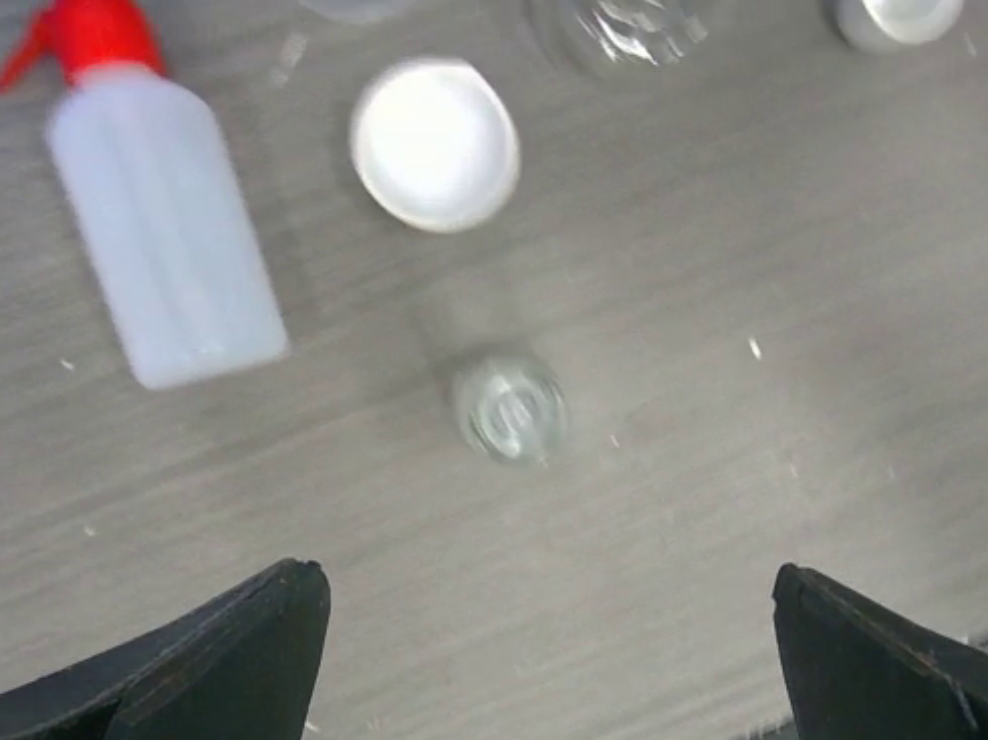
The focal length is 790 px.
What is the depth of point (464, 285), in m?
0.353
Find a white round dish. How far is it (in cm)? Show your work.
Location: (436, 144)
Edge pixels: (386, 73), (485, 222)
Span in the image = sqrt((485 - 386)^2 + (222 - 73)^2) = 179 px
Actual span: about 6.9 cm
Depth = focal length * actual span / span in the image = 790 * 6.9 / 179 = 30.5 cm
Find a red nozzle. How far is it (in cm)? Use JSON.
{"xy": [101, 33], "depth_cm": 27.8}
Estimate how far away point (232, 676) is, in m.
0.106
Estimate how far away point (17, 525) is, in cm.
34.2
